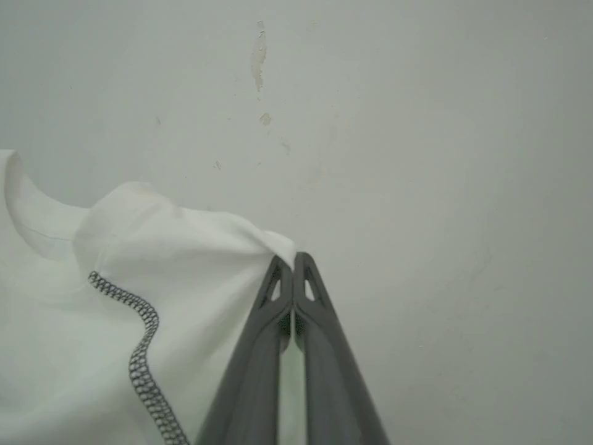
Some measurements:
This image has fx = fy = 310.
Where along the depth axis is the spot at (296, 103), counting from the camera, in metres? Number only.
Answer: 0.452
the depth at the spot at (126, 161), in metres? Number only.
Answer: 0.515
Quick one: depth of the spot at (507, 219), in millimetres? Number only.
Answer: 377
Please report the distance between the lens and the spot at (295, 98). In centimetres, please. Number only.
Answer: 45.2
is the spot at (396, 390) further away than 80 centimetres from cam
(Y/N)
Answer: N
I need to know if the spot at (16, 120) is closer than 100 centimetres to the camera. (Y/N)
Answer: Y
